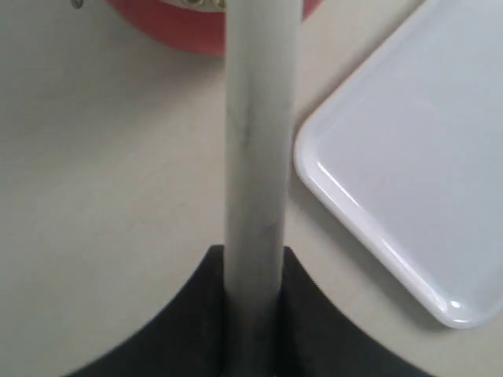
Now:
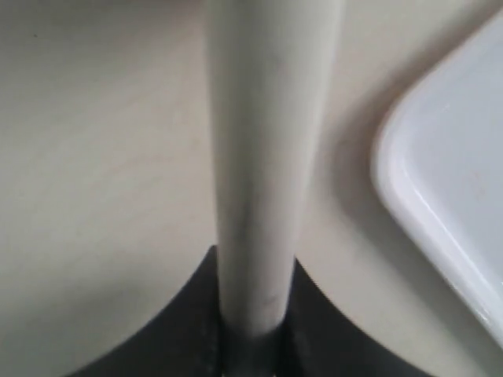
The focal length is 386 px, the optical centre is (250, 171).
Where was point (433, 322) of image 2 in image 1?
[353, 267]
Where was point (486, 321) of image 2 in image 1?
[388, 265]
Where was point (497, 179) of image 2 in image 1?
[376, 168]
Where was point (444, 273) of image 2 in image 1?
[352, 229]
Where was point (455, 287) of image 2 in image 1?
[361, 239]
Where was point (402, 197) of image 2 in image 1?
[315, 178]
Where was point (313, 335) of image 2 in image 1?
on the gripper
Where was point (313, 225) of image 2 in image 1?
hidden
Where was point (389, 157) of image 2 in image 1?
[304, 154]
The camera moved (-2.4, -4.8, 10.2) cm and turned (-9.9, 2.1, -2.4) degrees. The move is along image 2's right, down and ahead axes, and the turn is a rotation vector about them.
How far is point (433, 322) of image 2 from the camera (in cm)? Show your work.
Match in image 1: (353, 267)
Lens distortion: small
Corrected for the turn = (353, 267) rotated by (9.9, -2.1, 2.4) degrees = (333, 202)
Disparity in y = 202 - 322 = -120 px
Pixels from centre = 202 - 171 = 31 px
Depth = (focal length * move down - pixels from centre * move ahead) / disparity = (386 * (-4.8) - 31 * 10.2) / (-120) = (-1852.8 - 316.2) / (-120) = -2169 / (-120) = 18.1 cm
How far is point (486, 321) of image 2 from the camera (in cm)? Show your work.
Match in image 1: (388, 265)
Lens distortion: small
Corrected for the turn = (388, 265) rotated by (9.9, -2.1, 2.4) degrees = (366, 201)
Disparity in x = 366 - 486 = -120 px
Pixels from centre = 366 - 250 = 116 px
Depth = (focal length * move right - pixels from centre * move ahead) / disparity = (386 * (-2.4) - 116 * 10.2) / (-120) = (-926.4 - 1183.2) / (-120) = -2109.6 / (-120) = 17.6 cm
